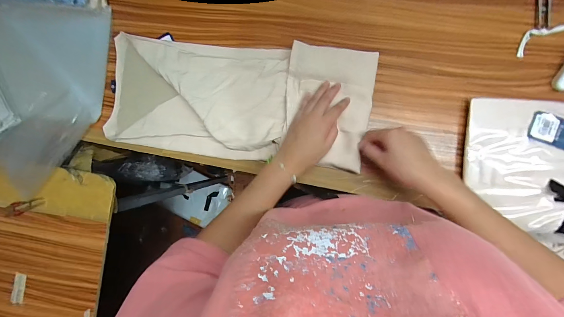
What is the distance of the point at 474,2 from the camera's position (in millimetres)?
439

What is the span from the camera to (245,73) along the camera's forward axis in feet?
1.484

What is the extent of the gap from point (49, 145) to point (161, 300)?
0.473m

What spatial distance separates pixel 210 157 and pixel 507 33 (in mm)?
549

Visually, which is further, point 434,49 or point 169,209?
point 169,209

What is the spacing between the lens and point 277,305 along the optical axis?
168 millimetres

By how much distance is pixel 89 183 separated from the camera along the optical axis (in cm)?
53.0

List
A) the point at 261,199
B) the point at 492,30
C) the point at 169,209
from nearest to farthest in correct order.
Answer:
the point at 261,199 → the point at 492,30 → the point at 169,209

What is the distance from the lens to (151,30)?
508mm

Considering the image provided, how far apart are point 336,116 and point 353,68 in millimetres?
91

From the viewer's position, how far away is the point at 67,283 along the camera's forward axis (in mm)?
536

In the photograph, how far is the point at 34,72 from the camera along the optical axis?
0.528 meters

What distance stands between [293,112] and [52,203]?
539 millimetres

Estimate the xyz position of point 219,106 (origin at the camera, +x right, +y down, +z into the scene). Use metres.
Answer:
(-0.109, -0.090, 0.453)

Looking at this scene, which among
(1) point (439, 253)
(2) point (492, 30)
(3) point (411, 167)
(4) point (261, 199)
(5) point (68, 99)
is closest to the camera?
(1) point (439, 253)

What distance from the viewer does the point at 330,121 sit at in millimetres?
407

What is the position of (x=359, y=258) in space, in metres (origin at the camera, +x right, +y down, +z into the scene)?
(0.063, 0.081, 0.211)

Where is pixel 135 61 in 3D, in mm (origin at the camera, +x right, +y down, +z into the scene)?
(-279, -185, 497)

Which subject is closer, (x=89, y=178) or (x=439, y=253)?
(x=439, y=253)

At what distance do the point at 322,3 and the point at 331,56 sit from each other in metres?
0.125

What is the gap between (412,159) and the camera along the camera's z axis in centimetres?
34.4

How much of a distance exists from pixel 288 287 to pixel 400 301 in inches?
3.01

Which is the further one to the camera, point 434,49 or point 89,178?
point 89,178
